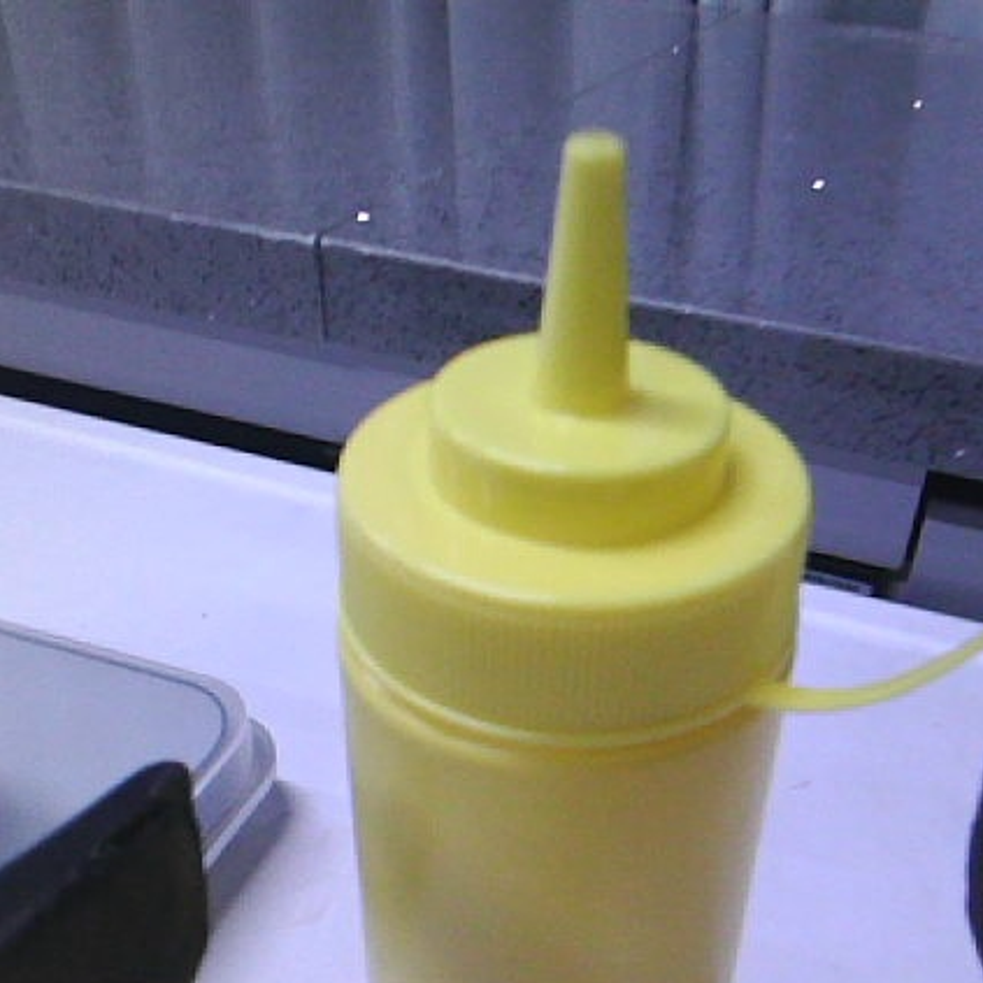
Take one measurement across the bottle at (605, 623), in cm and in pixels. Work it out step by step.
True size ≈ 5.7 cm
Opposite edges: (340, 623), (795, 623)
Size in pixels = 795 − 340 = 455 px
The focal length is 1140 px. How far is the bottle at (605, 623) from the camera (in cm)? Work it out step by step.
Distance from the camera = focal length × true size ÷ size in pixels = 1140 × 5.7 ÷ 455 = 14.3 cm
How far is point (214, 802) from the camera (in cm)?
27.4
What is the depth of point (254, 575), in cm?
40.4
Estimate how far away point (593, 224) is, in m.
0.128
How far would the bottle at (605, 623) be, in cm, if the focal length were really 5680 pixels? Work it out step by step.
Distance from the camera = focal length × true size ÷ size in pixels = 5680 × 5.7 ÷ 455 = 71.2 cm
